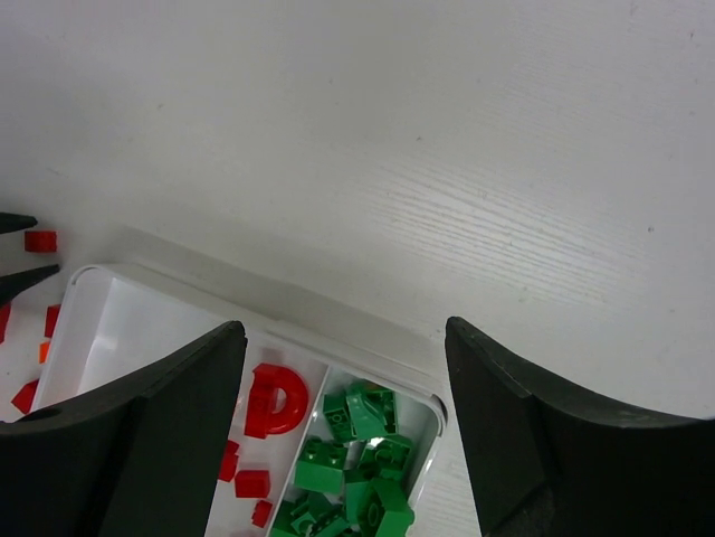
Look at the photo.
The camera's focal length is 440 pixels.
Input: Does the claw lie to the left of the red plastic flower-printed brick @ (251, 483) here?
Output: no
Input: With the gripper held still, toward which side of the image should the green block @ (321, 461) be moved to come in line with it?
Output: right
